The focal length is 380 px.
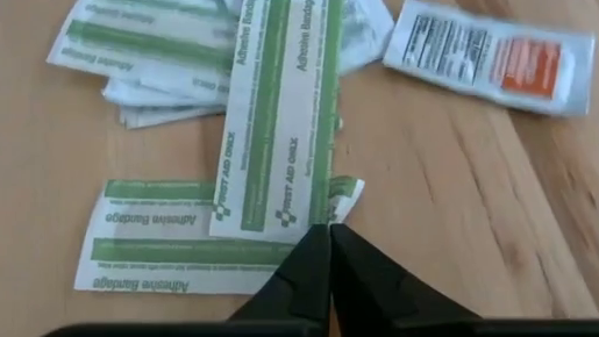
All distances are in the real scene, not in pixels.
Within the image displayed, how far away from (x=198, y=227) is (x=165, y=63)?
0.053 metres

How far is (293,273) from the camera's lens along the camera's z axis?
0.242ft

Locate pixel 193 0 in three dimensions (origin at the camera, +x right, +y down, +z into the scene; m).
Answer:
(-0.034, -0.054, 0.121)

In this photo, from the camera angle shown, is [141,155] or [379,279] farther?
[141,155]

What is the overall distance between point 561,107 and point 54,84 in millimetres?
151

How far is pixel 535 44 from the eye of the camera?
109mm

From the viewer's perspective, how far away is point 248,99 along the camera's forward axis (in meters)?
0.109

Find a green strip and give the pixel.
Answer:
(280, 113)

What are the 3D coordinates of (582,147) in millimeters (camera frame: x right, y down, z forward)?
(75, -6, 100)

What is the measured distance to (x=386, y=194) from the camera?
0.100 metres

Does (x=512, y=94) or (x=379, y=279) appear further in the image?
(x=512, y=94)

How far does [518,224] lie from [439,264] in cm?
2.3

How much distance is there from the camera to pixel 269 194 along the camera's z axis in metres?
0.102

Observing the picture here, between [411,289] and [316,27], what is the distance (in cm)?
8.2

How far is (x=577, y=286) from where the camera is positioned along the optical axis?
0.296ft

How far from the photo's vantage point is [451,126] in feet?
0.341

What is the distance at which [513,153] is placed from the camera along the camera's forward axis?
0.330 ft
